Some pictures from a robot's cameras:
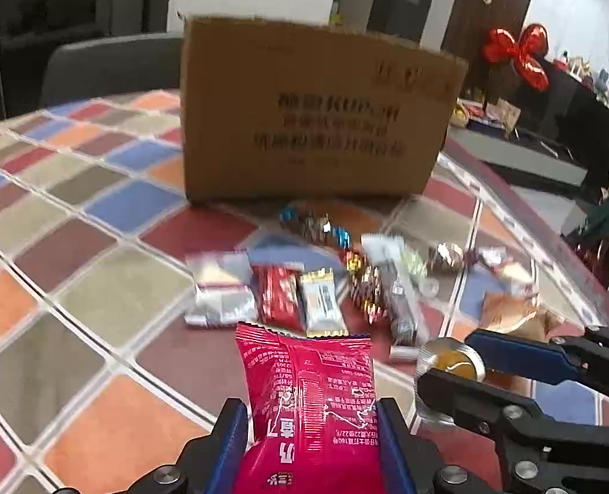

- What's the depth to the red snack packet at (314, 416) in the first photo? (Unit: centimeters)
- 10.4 cm
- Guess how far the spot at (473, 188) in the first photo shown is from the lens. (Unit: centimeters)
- 42.7 cm
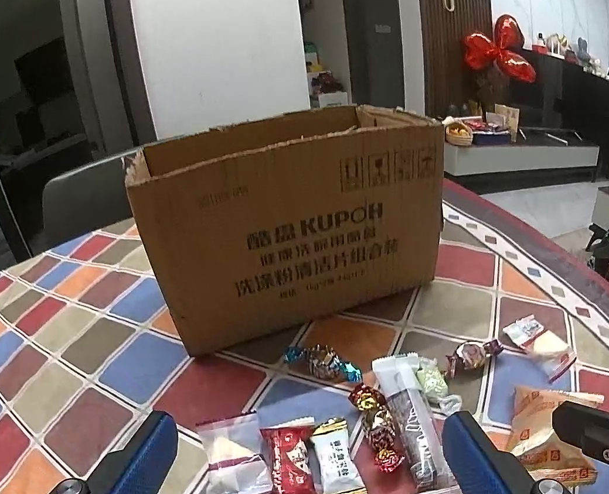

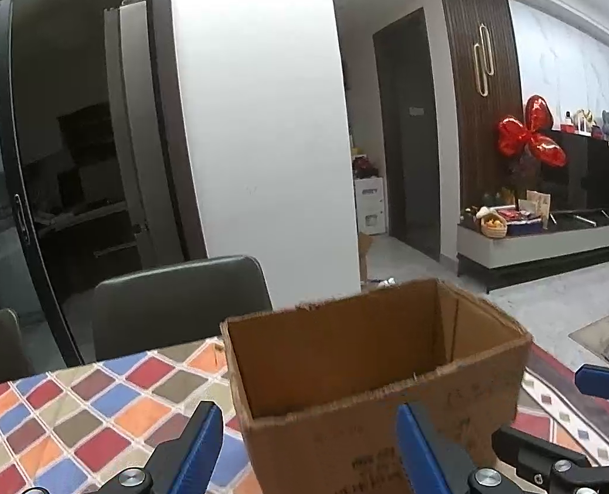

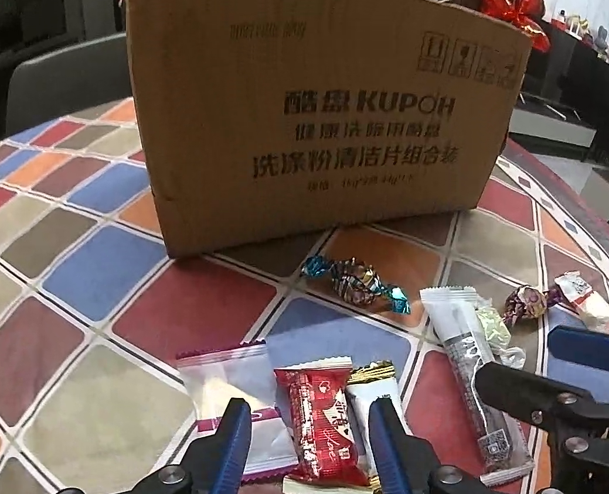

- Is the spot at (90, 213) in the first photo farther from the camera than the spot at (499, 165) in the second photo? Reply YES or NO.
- NO
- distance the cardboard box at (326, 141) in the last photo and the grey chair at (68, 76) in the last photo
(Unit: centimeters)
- 56.0 cm
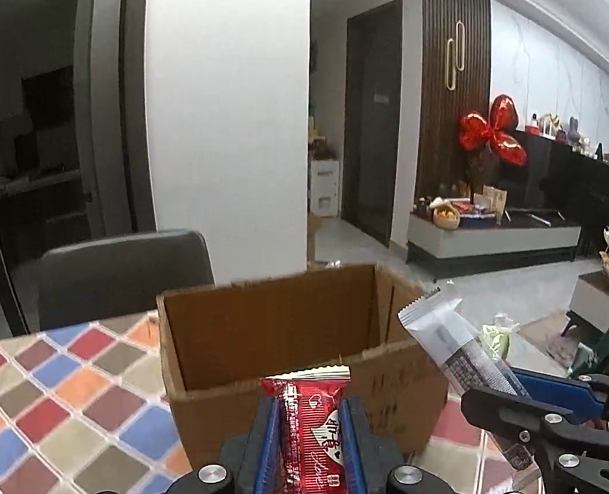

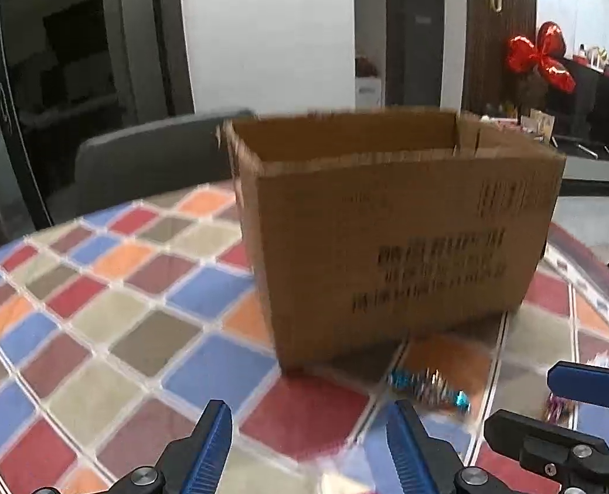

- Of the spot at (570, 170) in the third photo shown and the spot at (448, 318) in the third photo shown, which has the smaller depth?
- the spot at (448, 318) in the third photo shown
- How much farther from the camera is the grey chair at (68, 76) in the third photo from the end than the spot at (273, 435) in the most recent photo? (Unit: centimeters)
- 26.5 cm
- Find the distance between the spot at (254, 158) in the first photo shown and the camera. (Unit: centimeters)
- 27.8 cm
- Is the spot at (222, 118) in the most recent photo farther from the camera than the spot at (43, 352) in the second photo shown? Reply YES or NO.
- YES
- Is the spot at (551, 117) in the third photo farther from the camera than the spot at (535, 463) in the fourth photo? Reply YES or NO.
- YES
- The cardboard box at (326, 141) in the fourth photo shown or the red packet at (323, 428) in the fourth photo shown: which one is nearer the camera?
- the red packet
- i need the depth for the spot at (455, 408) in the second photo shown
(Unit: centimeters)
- 20.1 cm
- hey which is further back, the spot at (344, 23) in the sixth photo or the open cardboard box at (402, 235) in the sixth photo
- the spot at (344, 23) in the sixth photo
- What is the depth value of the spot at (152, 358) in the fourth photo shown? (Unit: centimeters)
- 15.6 cm
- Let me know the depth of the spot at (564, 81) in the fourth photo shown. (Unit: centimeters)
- 230.7 cm
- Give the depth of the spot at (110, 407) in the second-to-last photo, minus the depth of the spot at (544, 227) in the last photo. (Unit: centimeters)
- 12.1 cm
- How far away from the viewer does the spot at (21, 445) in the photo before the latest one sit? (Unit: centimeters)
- 28.1 cm
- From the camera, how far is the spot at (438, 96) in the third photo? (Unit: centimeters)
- 236.9 cm
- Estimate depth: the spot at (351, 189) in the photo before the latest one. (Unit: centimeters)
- 358.2 cm
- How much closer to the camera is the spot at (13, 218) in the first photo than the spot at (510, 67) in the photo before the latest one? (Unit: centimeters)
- 210.1 cm
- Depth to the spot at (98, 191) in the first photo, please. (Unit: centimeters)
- 29.5 cm
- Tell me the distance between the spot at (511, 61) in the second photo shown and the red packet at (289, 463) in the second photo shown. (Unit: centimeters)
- 269.9 cm
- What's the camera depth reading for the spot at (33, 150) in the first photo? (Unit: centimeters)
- 36.4 cm
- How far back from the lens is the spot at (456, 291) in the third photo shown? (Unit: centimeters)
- 33.9 cm
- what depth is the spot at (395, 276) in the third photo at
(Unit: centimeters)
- 261.0 cm
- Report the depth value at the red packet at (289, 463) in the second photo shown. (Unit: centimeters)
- 17.0 cm
